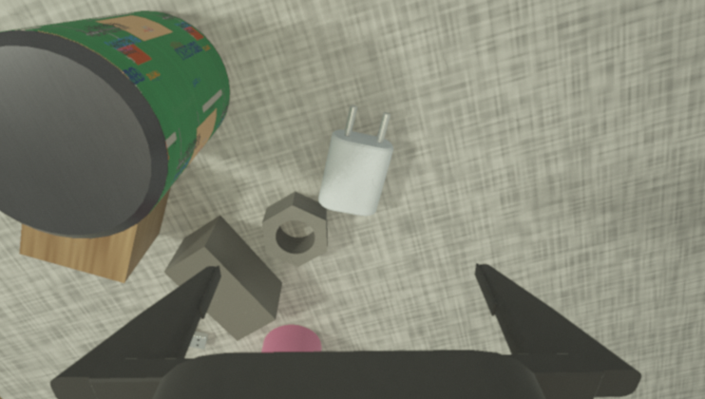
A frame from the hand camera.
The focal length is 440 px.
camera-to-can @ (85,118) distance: 142 mm.
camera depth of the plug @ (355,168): 247 mm.
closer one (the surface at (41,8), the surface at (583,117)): The surface at (41,8).
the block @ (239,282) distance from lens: 261 mm.
